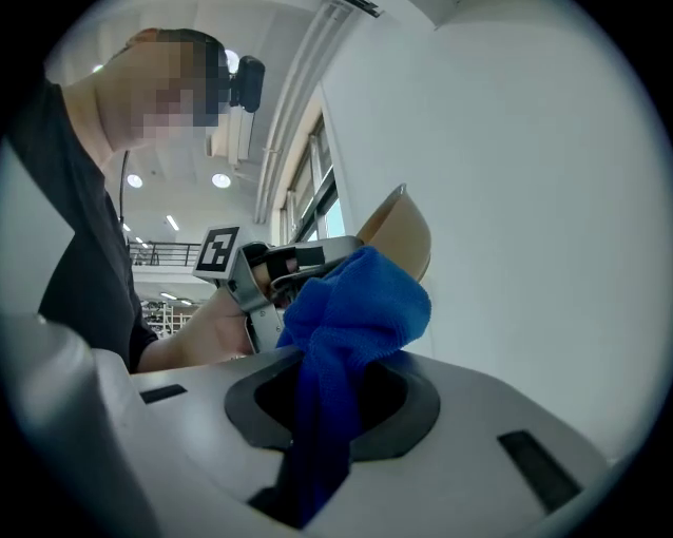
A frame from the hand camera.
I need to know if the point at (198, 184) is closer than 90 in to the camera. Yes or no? no
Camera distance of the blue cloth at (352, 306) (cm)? 8.1 cm
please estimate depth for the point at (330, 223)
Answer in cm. 193.0 cm
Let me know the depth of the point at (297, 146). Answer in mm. 2742 mm
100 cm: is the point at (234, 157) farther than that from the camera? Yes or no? yes
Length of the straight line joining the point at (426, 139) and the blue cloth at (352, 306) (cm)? 73.9 cm
